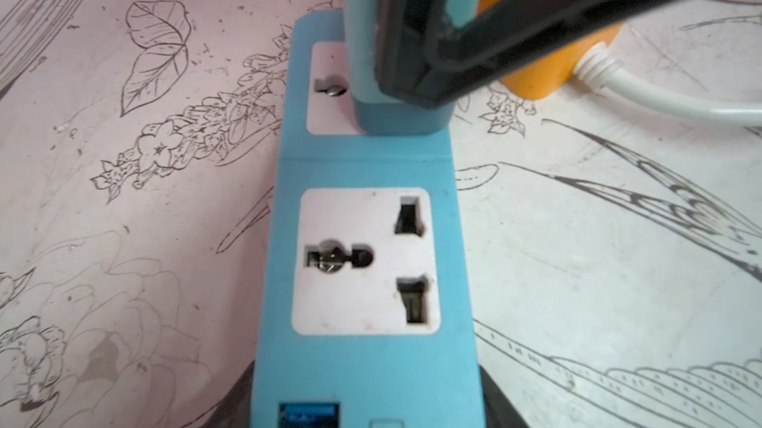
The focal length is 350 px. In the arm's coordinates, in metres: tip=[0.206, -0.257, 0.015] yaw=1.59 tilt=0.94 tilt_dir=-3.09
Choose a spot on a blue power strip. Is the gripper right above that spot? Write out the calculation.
Blue power strip: pixel (365, 407)
Spot straight below the gripper: (369, 381)
Gap right in the image ≈ 0.001 m
Gap up in the image ≈ -0.004 m
Image right, in the arm's axes = (cos(yaw), sin(yaw)) = (cos(1.59), sin(1.59)) = (-0.019, 1.000)
Image up, in the arm's axes = (-sin(yaw), cos(yaw)) = (-1.000, -0.019)
Move = gap right × image right + gap up × image up = 0.001 × (-0.019, 1.000) + (-0.004) × (-1.000, -0.019) = (0.004, 0.001) m
Target = tip + move = (0.206, -0.257) + (0.004, 0.001) = (0.210, -0.256) m
Length of the move = √(0.004² + 0.001²) = 0.004 m
Lined up (within 0.02 m)? 0.004 < 0.02, so yes
